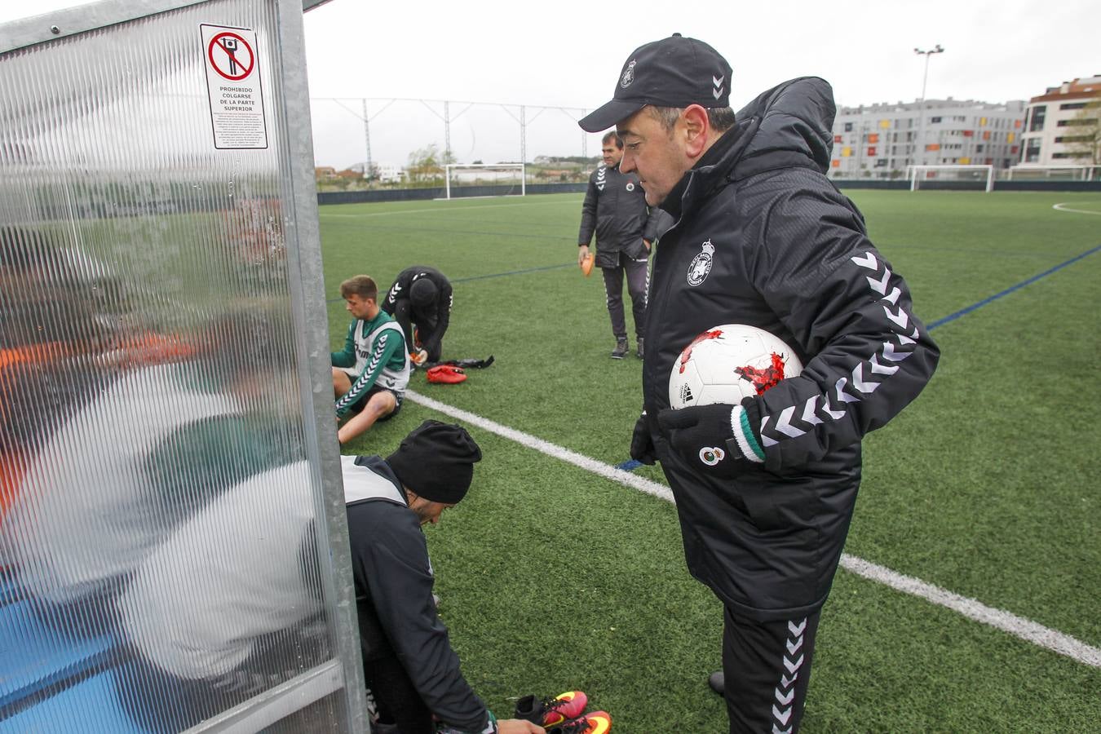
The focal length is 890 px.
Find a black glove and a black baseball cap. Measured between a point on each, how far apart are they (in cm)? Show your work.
Black glove: at (705, 438), depth ~ 151.4 cm
Black baseball cap: at (665, 81), depth ~ 166.2 cm
Offset across the image ~ 65.8 cm
Depth offset = 166.2 - 151.4 = 14.8 cm
Total distance = sqrt(offset across the image**2 + depth offset**2) = sqrt(65.8**2 + 14.8**2) = 67.4 cm
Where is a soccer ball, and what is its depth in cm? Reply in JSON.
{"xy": [730, 365], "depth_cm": 158.3}
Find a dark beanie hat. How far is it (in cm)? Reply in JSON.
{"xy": [436, 462], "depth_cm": 197.1}
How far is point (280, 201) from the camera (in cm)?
128.5
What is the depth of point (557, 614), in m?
2.607
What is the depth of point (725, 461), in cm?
150.5
